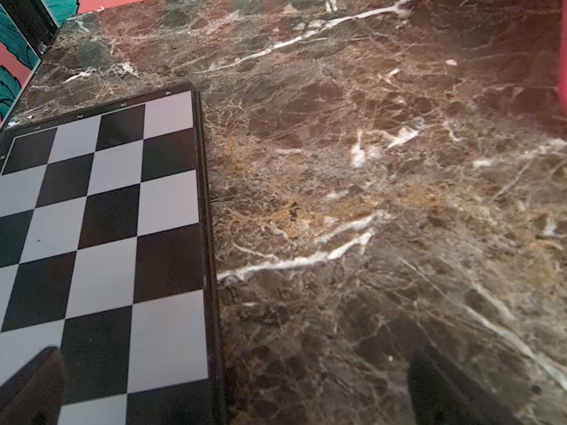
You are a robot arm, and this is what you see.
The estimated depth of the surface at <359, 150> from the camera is 0.218 m.
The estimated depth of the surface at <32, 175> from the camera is 0.196 m.
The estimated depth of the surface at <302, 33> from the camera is 0.284 m.
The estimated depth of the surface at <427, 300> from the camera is 0.172 m.
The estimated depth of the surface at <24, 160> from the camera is 0.204 m.
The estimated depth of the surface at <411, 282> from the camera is 0.177 m.
